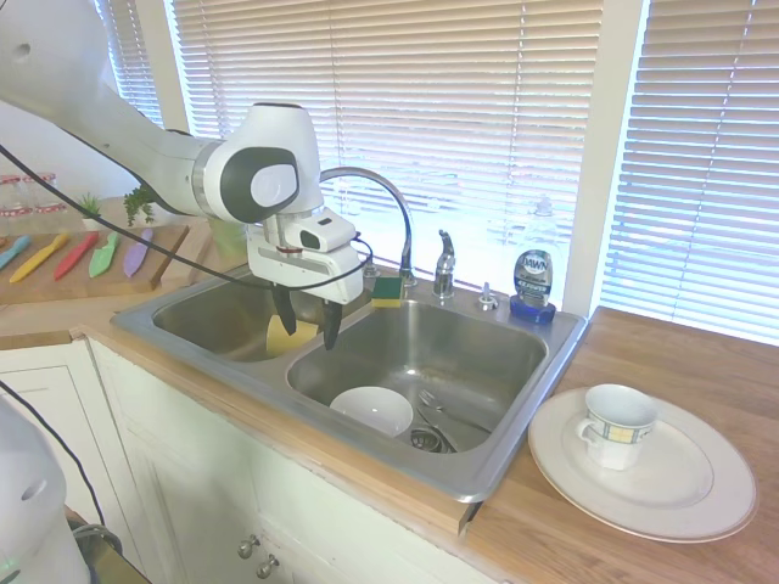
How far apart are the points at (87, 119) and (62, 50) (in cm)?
11.5
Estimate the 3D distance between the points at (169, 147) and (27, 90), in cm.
21.5
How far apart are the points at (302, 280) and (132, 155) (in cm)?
26.1
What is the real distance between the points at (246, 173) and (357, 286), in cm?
21.4
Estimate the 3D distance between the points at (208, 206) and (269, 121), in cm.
12.4
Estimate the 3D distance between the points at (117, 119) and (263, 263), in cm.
27.9
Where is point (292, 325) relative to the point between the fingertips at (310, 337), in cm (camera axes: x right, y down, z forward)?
-3.2, -1.8, 1.7
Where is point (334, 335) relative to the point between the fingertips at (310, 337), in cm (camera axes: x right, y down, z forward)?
4.1, -0.7, -3.8
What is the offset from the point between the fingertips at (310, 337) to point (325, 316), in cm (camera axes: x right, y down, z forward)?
3.1, -3.6, -6.1
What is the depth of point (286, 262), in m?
0.69
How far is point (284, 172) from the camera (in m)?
0.55
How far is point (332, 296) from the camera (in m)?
0.66
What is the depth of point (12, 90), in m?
0.35
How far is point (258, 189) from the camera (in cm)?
52.9
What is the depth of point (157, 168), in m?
0.56
